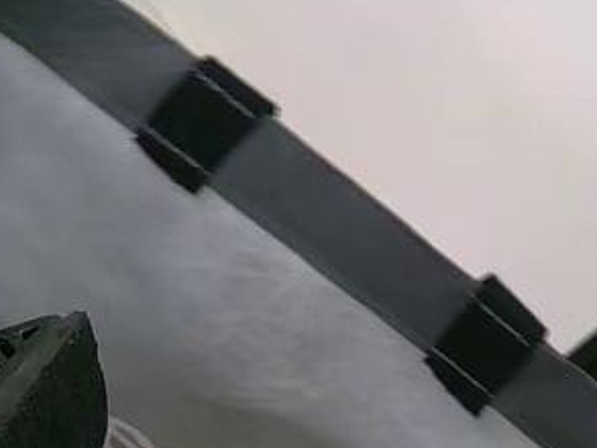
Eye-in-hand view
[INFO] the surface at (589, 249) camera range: 23 inches
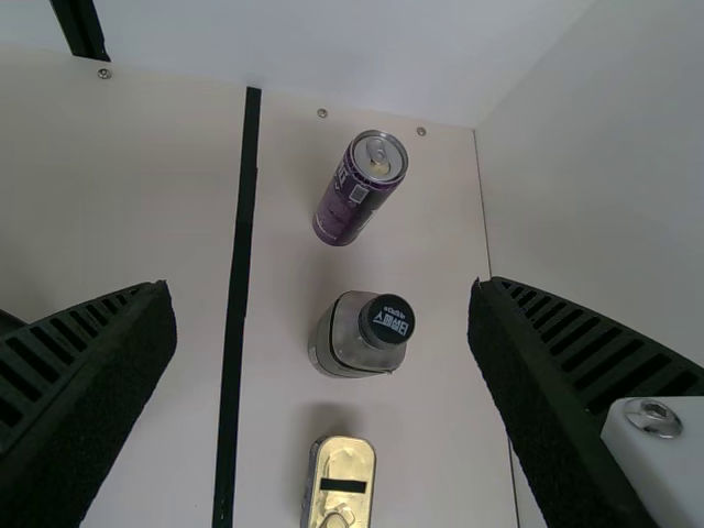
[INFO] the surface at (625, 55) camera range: 16 inches
